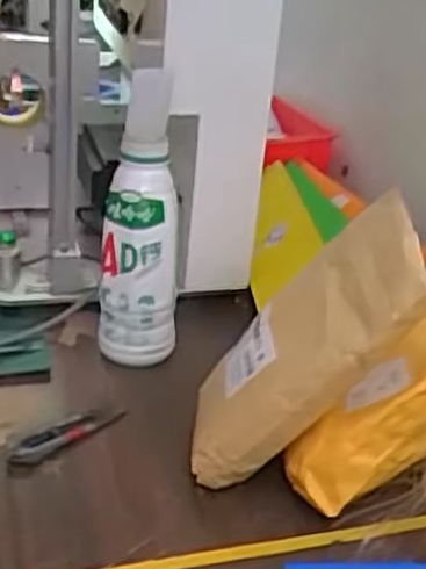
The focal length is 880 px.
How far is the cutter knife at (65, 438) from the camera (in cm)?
66.4
